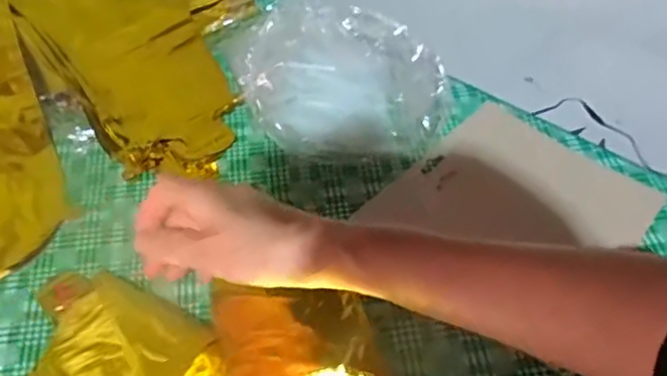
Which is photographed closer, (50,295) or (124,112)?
(50,295)

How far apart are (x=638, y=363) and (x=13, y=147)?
51.3 centimetres

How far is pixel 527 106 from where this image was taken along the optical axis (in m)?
0.776

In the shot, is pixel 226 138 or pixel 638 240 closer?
pixel 638 240

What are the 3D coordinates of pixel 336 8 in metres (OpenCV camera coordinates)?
(0.003, -0.221, 0.788)

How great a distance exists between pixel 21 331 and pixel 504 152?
1.381ft

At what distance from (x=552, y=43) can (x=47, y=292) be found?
0.574 metres

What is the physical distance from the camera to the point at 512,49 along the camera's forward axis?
2.424 ft

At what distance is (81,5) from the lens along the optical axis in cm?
80.6

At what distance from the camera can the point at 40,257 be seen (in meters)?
0.503

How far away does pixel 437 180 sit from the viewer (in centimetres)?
55.5

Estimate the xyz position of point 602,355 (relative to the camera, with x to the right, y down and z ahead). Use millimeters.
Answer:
(142, 88, 336)

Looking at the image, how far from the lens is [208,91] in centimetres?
60.6

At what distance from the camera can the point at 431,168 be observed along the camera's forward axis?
557 millimetres

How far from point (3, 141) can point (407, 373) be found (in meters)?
0.404

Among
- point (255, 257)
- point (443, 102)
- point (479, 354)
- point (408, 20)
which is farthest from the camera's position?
point (408, 20)

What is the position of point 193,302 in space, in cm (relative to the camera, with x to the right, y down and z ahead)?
(-10.7, 8.8, 47.7)

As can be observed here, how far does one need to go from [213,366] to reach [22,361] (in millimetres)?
141

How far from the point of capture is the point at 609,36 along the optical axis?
2.246ft

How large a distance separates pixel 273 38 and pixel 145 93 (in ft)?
0.457

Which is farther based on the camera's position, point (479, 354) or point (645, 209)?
point (645, 209)

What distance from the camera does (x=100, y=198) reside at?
21.06 inches

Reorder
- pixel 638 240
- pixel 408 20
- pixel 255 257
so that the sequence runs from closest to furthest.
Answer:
1. pixel 255 257
2. pixel 638 240
3. pixel 408 20
